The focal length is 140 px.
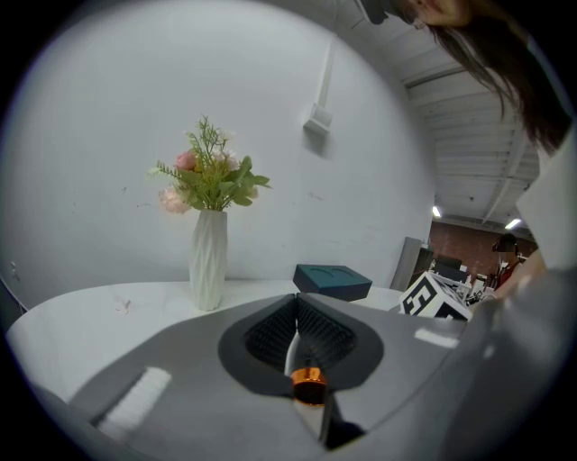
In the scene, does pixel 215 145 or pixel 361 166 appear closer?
pixel 215 145

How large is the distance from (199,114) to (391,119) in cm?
103.2

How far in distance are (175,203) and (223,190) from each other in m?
0.10

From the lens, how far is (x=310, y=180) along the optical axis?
44.3 cm

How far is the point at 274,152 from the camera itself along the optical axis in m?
0.38

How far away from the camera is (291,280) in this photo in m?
0.48

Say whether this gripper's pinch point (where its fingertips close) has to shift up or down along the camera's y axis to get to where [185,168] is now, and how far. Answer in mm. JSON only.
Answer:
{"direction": "up", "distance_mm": 142}

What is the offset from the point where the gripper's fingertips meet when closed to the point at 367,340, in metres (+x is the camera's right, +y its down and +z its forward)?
(0.024, -0.007, -0.068)

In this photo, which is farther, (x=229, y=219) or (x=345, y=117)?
(x=345, y=117)

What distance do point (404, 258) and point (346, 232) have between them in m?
0.75

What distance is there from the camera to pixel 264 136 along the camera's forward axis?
354 millimetres

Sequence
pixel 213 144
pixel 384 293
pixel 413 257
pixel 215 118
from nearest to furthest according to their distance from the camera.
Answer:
pixel 213 144 < pixel 215 118 < pixel 384 293 < pixel 413 257

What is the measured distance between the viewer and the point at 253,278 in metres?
0.42

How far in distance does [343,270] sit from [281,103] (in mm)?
635

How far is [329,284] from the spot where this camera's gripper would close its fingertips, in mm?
275

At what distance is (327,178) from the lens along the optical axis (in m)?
0.47

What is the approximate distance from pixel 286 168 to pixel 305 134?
5.76 inches

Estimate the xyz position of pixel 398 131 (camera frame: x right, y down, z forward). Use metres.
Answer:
(0.721, -0.653, 0.641)

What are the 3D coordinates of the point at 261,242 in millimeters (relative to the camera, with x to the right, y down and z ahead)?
(-86, 43, 411)

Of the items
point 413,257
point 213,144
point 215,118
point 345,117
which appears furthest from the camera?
point 413,257

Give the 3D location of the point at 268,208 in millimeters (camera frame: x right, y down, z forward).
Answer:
(-64, -61, 402)

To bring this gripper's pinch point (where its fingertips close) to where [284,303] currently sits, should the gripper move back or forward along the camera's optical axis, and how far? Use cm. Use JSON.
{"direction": "back", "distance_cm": 2.3}

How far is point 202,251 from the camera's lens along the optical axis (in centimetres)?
21.2

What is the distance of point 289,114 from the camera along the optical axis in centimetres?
36.8

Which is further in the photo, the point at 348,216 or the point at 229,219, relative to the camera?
the point at 348,216

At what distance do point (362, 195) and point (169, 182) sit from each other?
70.7cm

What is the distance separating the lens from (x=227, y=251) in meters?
0.37
